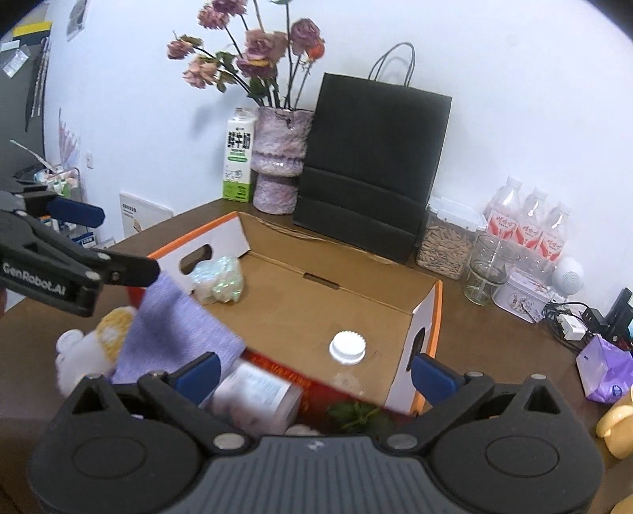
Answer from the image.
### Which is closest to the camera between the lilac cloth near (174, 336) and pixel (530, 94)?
The lilac cloth near (174, 336) is the nearer one.

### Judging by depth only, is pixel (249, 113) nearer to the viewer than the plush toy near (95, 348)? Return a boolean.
false

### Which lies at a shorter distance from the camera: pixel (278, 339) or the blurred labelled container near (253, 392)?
It looks like the blurred labelled container near (253, 392) is nearer.

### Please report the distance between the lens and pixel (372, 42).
Pixel (372, 42) sits about 464mm away.

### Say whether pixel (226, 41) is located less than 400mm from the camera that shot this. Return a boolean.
false

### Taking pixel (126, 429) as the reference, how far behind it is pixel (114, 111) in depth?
847mm, approximately.

